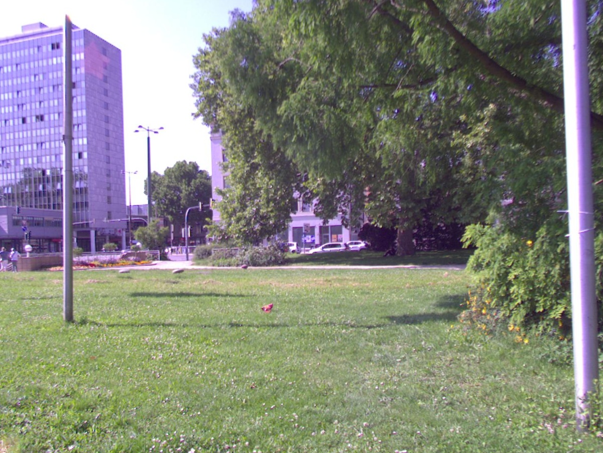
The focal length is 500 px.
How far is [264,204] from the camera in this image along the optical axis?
30670 mm

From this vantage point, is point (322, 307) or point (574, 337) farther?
point (322, 307)

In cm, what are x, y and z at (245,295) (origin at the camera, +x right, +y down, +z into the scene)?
(-133, 159, 1179)

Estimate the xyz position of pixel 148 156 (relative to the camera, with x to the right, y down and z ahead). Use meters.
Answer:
(-15.25, -6.75, 49.25)

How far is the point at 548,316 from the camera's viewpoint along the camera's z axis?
5848 millimetres

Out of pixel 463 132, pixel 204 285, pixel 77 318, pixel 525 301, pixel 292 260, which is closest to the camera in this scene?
pixel 525 301

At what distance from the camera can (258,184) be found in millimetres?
30225

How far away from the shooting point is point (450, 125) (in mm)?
8419

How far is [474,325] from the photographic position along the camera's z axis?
6639 millimetres

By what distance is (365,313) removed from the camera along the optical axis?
8.58 m

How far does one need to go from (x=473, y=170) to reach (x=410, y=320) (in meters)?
18.0

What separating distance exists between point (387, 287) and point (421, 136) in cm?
375

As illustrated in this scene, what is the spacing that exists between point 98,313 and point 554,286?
7932 millimetres

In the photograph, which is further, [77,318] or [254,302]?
[254,302]

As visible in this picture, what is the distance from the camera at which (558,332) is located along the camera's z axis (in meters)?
5.50

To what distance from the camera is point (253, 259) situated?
100 feet

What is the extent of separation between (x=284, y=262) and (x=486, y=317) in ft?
84.0

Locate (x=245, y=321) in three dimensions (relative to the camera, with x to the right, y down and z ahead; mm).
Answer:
(-923, 1506, 8159)

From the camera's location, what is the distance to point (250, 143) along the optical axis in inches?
1317

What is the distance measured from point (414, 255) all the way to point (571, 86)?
31.4 meters

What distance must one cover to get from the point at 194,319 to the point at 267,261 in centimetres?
2154

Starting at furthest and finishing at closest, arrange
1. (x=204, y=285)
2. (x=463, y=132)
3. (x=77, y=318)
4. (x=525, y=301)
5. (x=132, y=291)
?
(x=463, y=132), (x=204, y=285), (x=132, y=291), (x=77, y=318), (x=525, y=301)

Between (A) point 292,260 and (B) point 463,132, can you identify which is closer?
(B) point 463,132
